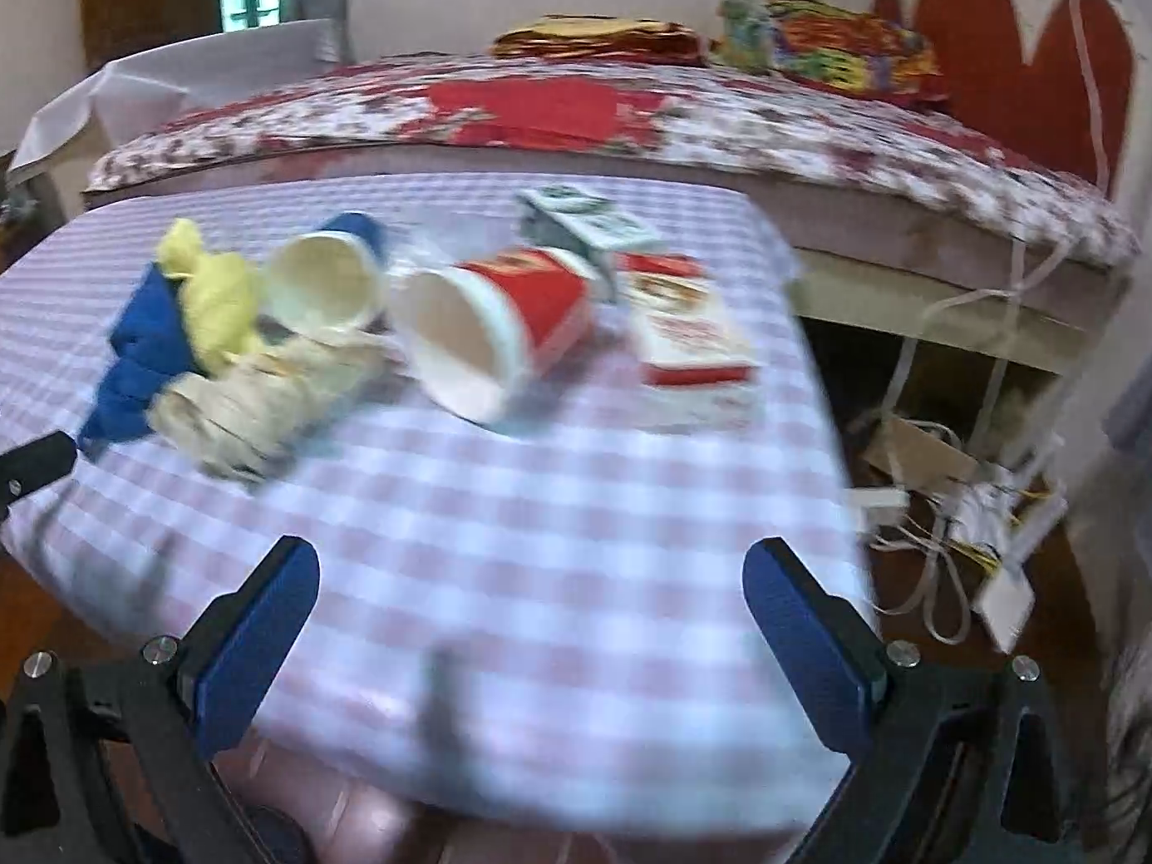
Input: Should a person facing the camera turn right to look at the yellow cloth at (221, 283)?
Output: yes
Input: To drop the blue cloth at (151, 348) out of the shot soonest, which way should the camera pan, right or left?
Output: right
